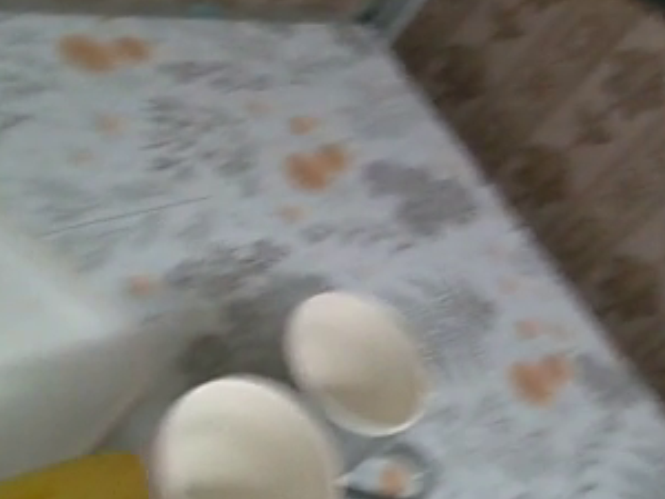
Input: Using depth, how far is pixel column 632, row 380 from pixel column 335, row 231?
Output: Around 11.9 inches.
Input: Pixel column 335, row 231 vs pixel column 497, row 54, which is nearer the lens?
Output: Pixel column 335, row 231.
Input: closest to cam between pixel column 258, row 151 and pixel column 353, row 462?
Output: Pixel column 353, row 462.
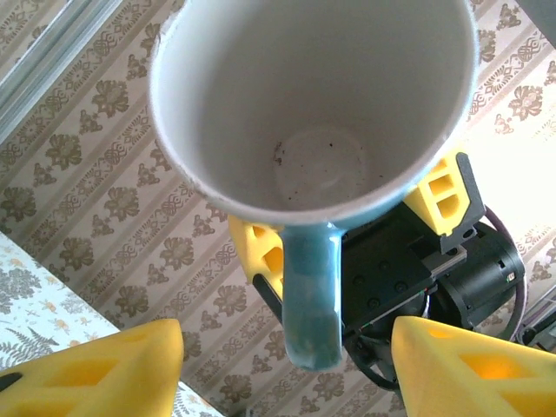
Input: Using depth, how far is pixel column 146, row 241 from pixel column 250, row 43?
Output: Around 23.6 inches.
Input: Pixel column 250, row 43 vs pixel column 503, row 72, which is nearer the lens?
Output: Pixel column 250, row 43.
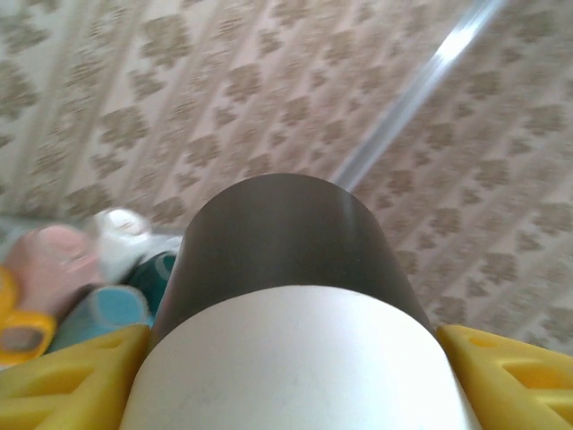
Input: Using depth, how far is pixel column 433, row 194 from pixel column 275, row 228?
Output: Around 30.6 inches.
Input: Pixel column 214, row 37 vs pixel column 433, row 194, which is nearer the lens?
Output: Pixel column 214, row 37.
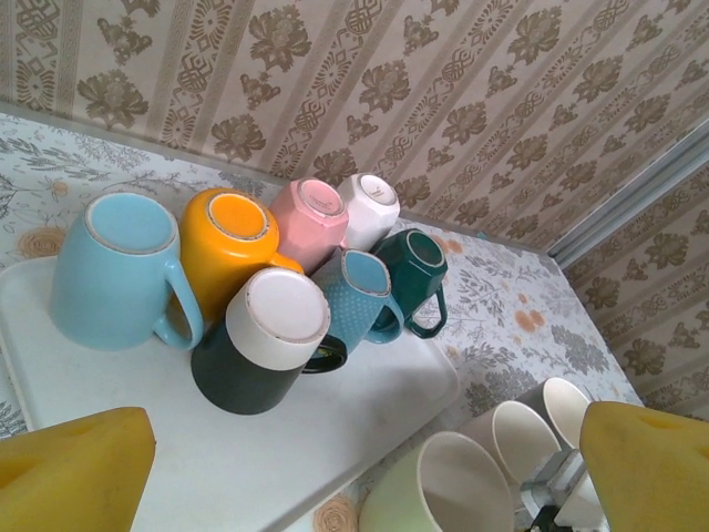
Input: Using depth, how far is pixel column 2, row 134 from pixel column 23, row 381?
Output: Around 10.0 inches.
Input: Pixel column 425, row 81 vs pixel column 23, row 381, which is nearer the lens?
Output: Pixel column 23, row 381.
